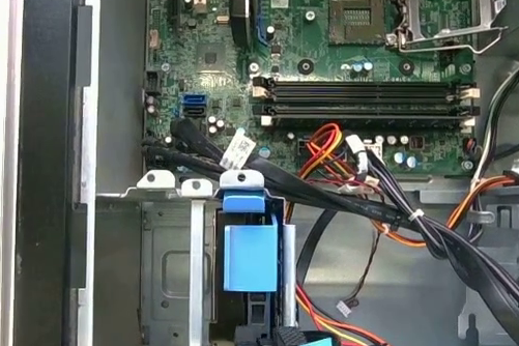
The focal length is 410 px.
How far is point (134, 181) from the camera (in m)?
0.28
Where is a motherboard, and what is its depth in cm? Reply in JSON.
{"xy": [269, 27], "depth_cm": 30.0}
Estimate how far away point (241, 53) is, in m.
0.31
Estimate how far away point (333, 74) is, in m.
0.31
